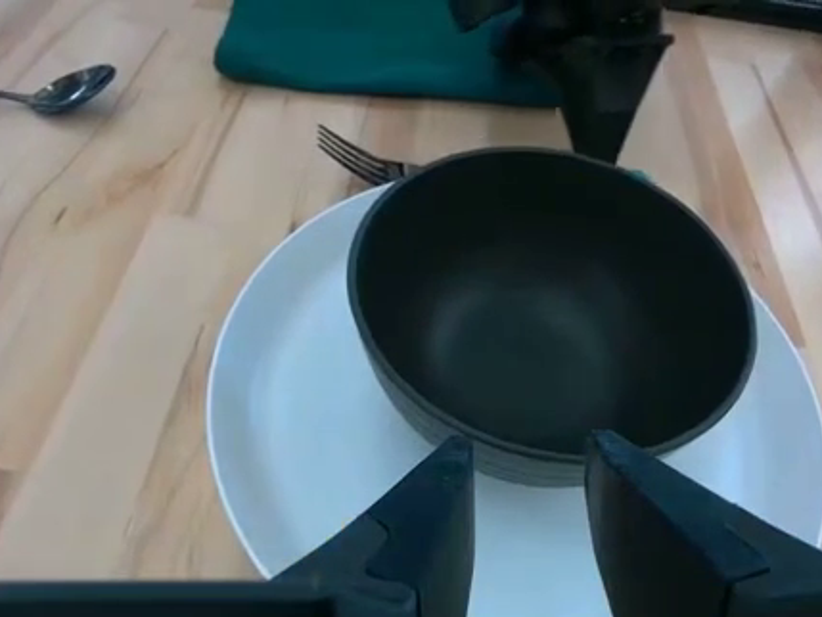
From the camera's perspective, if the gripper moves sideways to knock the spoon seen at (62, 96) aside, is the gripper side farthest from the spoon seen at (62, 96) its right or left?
Right.

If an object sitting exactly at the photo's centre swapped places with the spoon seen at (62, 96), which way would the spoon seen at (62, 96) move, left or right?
Right.

